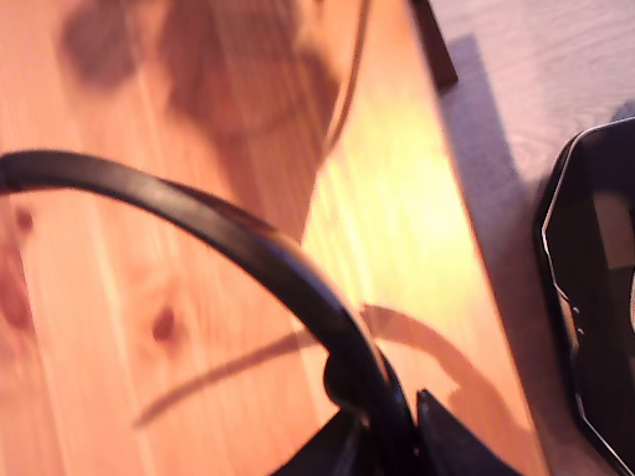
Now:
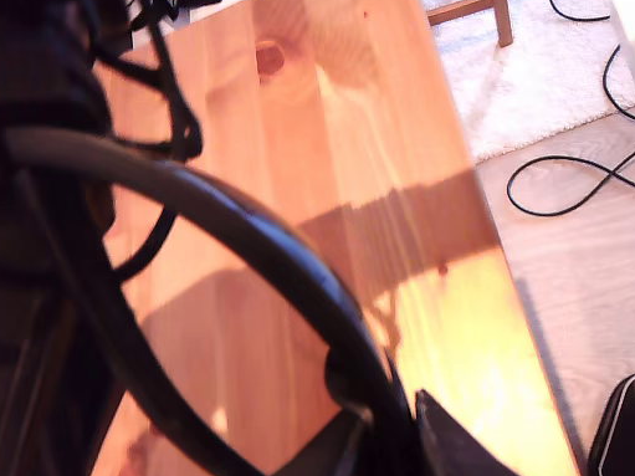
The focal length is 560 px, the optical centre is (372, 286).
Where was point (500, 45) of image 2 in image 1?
out of view
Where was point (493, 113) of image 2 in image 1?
out of view
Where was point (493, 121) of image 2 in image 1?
out of view
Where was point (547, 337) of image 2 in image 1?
[497, 101]
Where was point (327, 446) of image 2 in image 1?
on the gripper
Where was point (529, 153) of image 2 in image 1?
out of view
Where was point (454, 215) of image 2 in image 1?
out of view
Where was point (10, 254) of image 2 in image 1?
moved
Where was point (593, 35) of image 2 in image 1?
out of view
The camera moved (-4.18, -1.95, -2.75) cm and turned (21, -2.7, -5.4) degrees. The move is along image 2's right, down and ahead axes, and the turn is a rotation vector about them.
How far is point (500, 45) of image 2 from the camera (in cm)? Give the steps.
Same point in image 1: out of view, so can't triangulate
Depth by eye ≈ 120.7 cm
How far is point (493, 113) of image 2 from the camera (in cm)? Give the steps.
Same point in image 1: out of view, so can't triangulate
Depth by eye ≈ 114.0 cm
